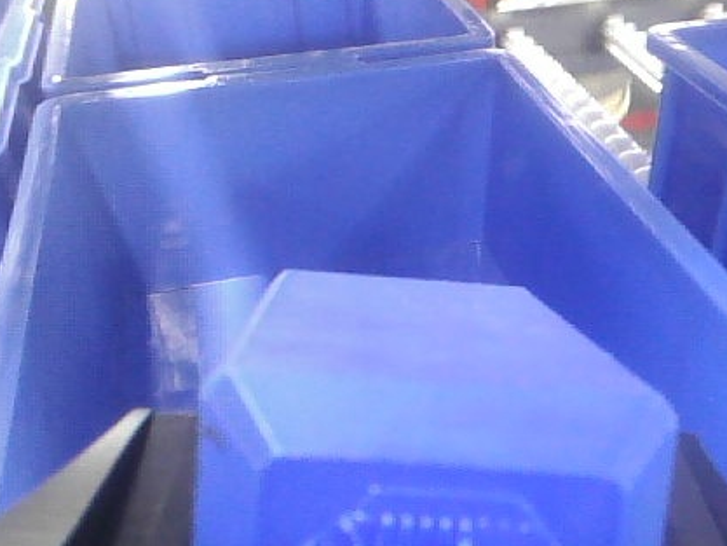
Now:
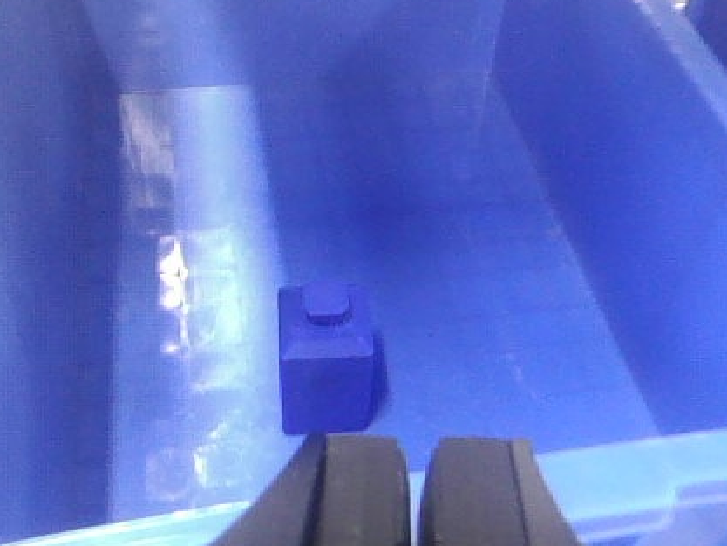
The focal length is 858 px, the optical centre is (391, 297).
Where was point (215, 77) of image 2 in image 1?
[233, 270]
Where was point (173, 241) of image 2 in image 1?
hidden
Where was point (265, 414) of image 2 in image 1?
out of view
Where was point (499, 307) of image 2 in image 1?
hidden
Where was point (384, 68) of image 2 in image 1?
[385, 247]
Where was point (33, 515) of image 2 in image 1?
out of view
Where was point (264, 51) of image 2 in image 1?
[275, 242]
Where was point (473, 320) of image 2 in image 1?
hidden
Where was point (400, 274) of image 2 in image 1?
hidden
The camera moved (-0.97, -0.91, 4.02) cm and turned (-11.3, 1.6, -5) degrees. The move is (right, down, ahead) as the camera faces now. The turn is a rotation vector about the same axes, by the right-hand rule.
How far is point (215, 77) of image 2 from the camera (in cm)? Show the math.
Same point in image 1: (233, 270)
Lens distortion: small
Corrected for the turn = (233, 270) rotated by (11.3, -1.6, 5) degrees = (214, 81)
Parallax in y = 81 - 77 = 4 px, too small to triangulate
Depth by eye: about 64.6 cm
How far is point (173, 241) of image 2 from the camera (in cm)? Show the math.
Same point in image 1: hidden, so can't triangulate
Depth by eye: about 54.8 cm
